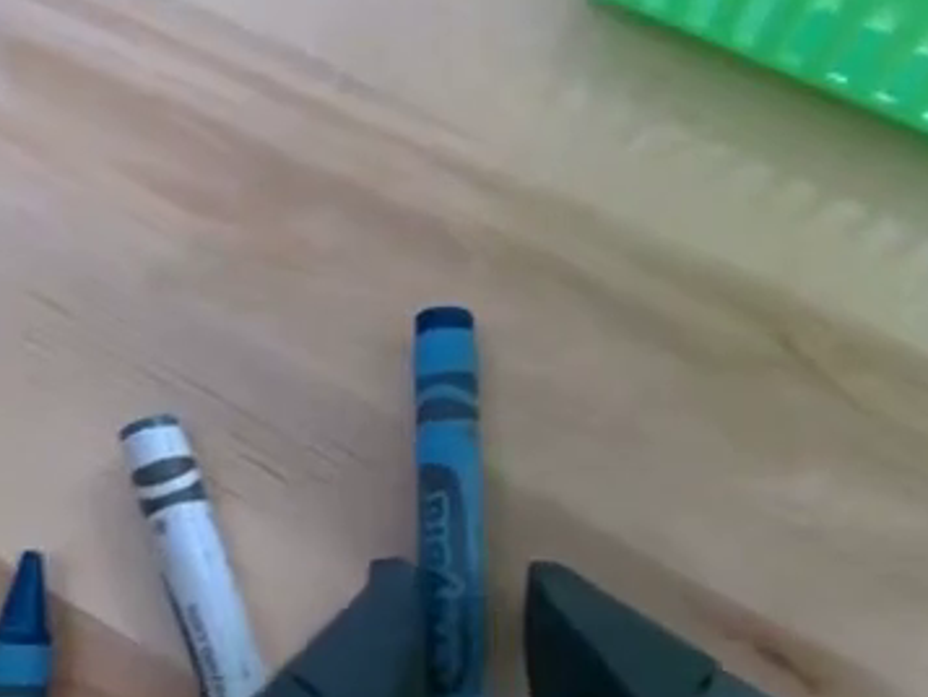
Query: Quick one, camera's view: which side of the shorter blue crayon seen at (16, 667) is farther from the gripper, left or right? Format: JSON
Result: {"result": "left"}
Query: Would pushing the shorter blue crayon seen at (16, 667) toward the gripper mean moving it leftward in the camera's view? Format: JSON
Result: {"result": "no"}
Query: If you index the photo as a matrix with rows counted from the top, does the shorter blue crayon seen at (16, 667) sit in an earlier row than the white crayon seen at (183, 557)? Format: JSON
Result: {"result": "no"}
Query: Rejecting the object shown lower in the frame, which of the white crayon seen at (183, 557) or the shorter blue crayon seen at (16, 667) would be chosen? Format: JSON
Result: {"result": "the white crayon"}
